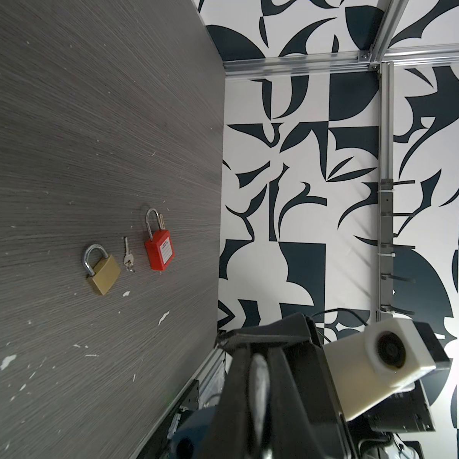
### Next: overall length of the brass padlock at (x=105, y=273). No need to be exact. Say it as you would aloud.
Five centimetres

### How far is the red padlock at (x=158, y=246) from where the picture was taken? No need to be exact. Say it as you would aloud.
Thirty-seven centimetres

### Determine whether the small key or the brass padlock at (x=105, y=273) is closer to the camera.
The brass padlock

